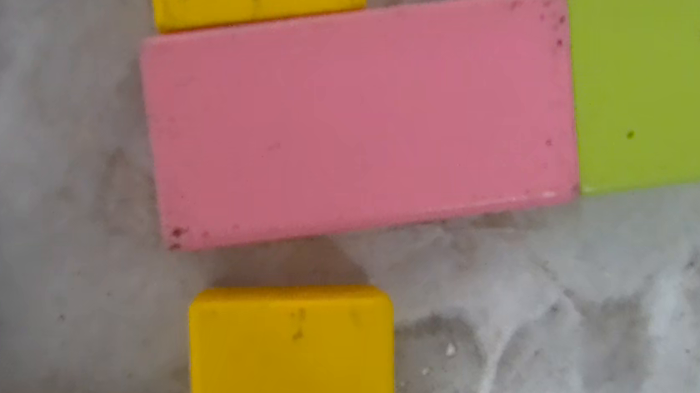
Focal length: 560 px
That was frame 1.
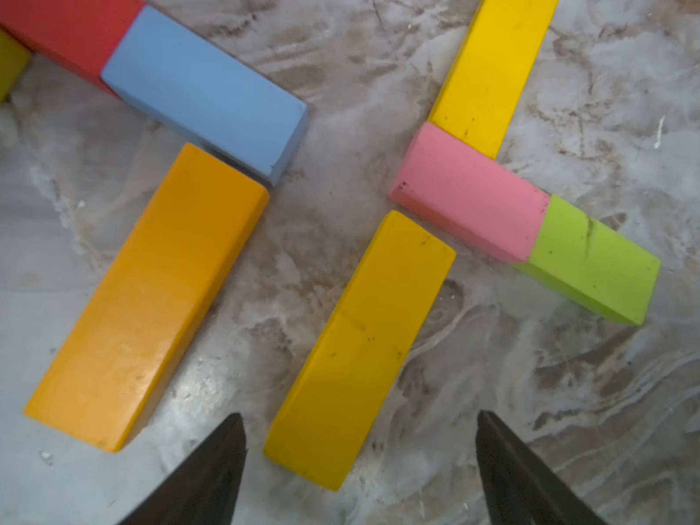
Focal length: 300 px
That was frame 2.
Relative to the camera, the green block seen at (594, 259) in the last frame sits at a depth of twelve centimetres.
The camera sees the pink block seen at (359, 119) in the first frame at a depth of eight centimetres.
